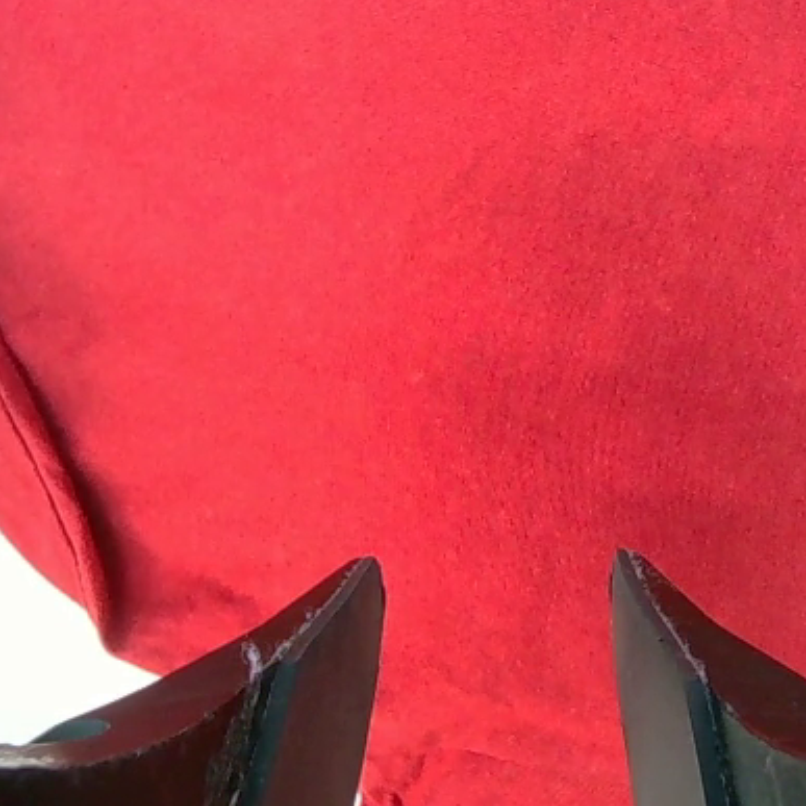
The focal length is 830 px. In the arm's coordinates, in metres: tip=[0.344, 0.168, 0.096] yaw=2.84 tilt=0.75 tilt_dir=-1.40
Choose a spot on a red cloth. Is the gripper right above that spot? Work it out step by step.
Red cloth: at (767, 273)
Going straight down, the gripper lands at: (610, 486)
Gap right in the image ≈ 0.037 m
Gap up in the image ≈ 0.053 m
Image right, in the arm's axes = (cos(yaw), sin(yaw)) = (cos(2.84), sin(2.84)) = (-0.955, 0.297)
Image up, in the arm's axes = (-sin(yaw), cos(yaw)) = (-0.297, -0.955)
Move = gap right · image right + gap up · image up = 0.037 · (-0.955, 0.297) + 0.053 · (-0.297, -0.955) = (-0.051, -0.040) m
Goal = tip + move = (0.344, 0.168) + (-0.051, -0.040) = (0.293, 0.128) m
Length of the move = √((-0.051)² + (-0.040)²) = 0.065 m
Lined up (within 0.02 m)? 0.065 ≥ 0.02, so no
